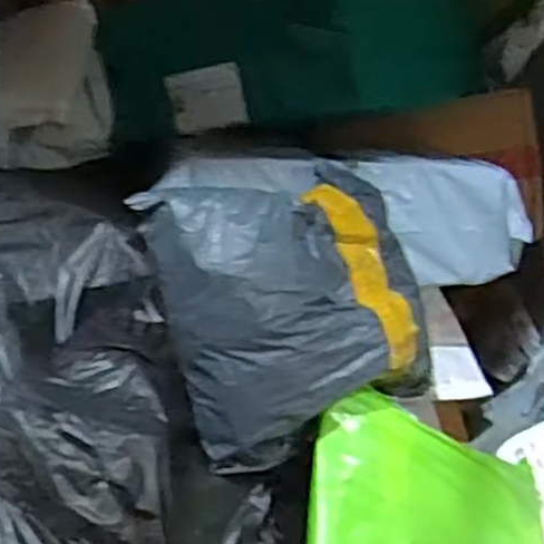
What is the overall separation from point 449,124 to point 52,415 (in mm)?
561

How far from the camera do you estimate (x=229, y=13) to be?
0.718 m

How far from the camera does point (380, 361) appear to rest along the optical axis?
578 mm

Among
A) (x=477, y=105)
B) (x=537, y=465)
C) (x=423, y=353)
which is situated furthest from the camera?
(x=477, y=105)

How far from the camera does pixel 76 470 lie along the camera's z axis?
1.470ft

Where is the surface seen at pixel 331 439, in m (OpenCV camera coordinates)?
(0.040, 0.112, 0.574)

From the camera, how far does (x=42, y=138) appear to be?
722 millimetres

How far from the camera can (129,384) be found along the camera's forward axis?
0.518 m

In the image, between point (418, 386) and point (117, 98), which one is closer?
point (418, 386)

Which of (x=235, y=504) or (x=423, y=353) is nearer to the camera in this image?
(x=235, y=504)

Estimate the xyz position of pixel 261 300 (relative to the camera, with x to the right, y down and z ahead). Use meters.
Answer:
(-0.006, 0.017, 0.524)

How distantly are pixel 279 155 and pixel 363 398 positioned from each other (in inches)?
8.11

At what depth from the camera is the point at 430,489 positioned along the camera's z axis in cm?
61.1

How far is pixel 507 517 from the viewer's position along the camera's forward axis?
0.666 meters

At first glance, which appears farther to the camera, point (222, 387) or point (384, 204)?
point (384, 204)

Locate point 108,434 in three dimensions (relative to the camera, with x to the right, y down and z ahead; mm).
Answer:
(-87, 86, 466)

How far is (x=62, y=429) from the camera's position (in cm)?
45.5

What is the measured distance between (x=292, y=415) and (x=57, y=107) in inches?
12.51

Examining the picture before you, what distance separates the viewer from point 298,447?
590 mm

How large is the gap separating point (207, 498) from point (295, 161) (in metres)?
0.266

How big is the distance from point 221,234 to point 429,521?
25.7 centimetres

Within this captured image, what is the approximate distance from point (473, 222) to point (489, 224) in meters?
0.014

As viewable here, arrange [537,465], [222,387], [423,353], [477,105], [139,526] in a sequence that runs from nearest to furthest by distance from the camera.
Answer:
[139,526], [222,387], [423,353], [537,465], [477,105]
